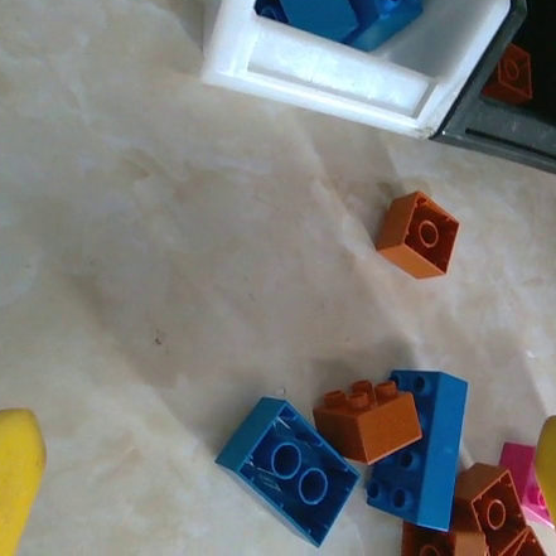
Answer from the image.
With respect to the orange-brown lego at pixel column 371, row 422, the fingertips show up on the left side of the frame.
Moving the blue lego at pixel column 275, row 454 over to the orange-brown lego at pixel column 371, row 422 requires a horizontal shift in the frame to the right.
